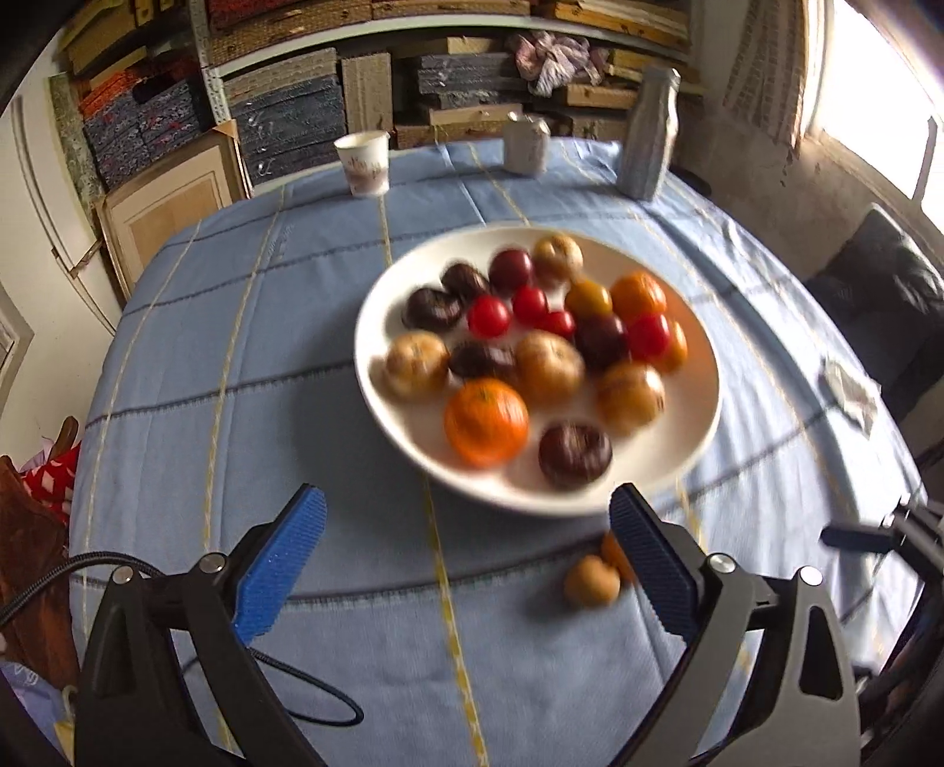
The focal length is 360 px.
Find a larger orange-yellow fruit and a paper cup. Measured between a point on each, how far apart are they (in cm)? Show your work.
Larger orange-yellow fruit: at (487, 416), depth ≈ 18.1 cm
Paper cup: at (365, 153), depth ≈ 37.4 cm
Gap in the image plane ≈ 34.0 cm
Depth gap = 37.4 − 18.1 = 19.3 cm
Straight-line distance = √(gap in the image plane² + depth gap²) = √(34.0² + 19.3²) = 39.1 cm
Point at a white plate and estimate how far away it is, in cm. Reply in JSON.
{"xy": [664, 451], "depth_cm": 19.8}
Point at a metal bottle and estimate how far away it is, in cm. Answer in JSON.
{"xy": [647, 145], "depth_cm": 36.3}
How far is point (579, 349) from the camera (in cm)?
23.1
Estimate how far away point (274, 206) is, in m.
0.44
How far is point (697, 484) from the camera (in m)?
0.20
